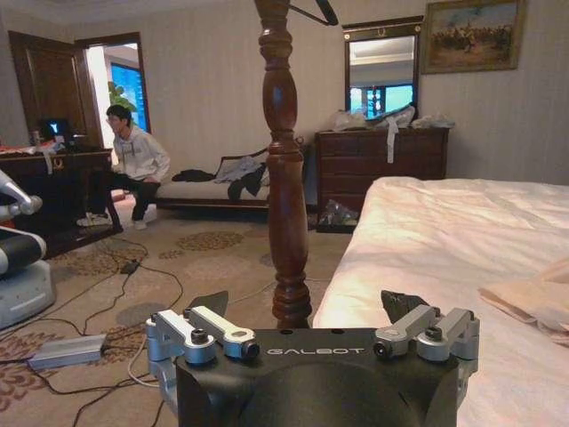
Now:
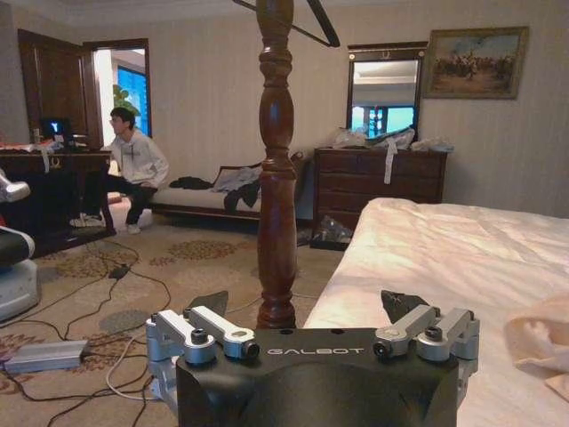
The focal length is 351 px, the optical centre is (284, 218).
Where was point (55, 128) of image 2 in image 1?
[55, 129]
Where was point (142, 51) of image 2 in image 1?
[135, 45]
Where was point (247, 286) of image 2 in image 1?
[257, 273]
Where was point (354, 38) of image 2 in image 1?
[348, 18]
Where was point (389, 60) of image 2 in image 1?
[385, 38]
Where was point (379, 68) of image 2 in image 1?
[375, 46]
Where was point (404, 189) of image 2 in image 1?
[407, 167]
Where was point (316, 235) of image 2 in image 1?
[322, 219]
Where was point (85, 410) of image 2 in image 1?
[111, 400]
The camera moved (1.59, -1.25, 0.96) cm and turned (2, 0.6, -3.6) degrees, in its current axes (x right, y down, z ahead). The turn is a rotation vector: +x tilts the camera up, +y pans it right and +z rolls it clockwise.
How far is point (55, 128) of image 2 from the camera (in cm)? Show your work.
Same point in image 1: (55, 129)
Lens distortion: small
Without the rotation = (55, 129) rotated by (-2, -0.6, 3.6) degrees = (57, 127)
Disparity in x = 57 − 55 = 2 px, too small to triangulate
Depth ≈ 291.5 cm
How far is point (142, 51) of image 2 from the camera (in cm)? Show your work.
Same point in image 1: (135, 45)
Lens distortion: small
Without the rotation = (135, 45) rotated by (-2, -0.6, 3.6) degrees = (144, 50)
Disparity in x = 144 − 142 = 2 px, too small to triangulate
Depth ≈ 416.6 cm
